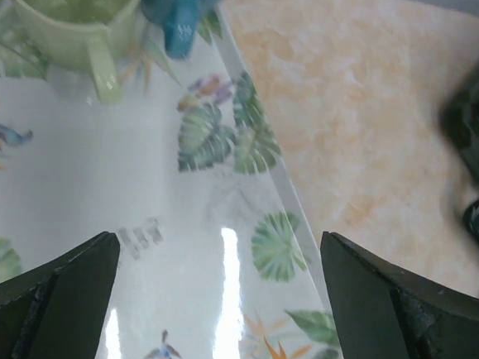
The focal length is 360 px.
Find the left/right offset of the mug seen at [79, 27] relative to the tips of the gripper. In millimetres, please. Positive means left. 86
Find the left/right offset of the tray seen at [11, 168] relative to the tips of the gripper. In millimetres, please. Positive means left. 166
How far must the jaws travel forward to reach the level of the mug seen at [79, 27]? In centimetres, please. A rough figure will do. 14
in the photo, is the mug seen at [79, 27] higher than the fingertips yes
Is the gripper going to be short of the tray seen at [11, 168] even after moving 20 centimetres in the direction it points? no
